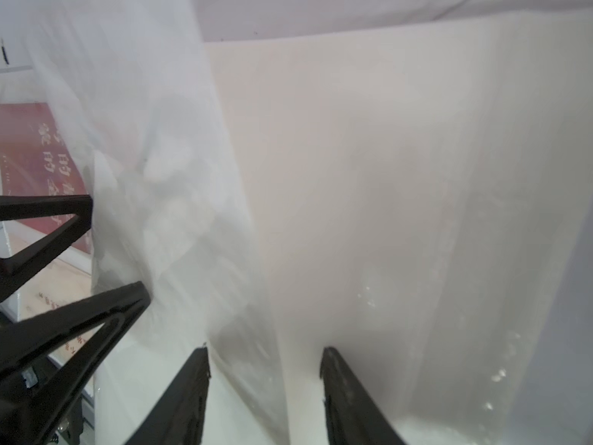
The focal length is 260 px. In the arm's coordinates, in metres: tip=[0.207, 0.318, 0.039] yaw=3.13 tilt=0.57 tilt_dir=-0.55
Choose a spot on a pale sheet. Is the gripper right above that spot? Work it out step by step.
Pale sheet: pixel (380, 198)
Going straight down, the gripper lands at: (287, 334)
Gap right in the image ~ 0.032 m
Gap up in the image ~ 0.057 m
Image right, in the arm's axes = (cos(yaw), sin(yaw)) = (cos(3.13), sin(3.13)) = (-1.000, 0.012)
Image up, in the arm's axes = (-sin(yaw), cos(yaw)) = (-0.012, -1.000)
Move = gap right * image right + gap up * image up = 0.032 * (-1.000, 0.012) + 0.057 * (-0.012, -1.000) = (-0.033, -0.057) m
Target = tip + move = (0.207, 0.318) + (-0.033, -0.057) = (0.174, 0.261) m
Length of the move = sqrt((-0.033)**2 + (-0.057)**2) = 0.066 m
Lined up (within 0.02 m)? 0.066 >= 0.02, so no
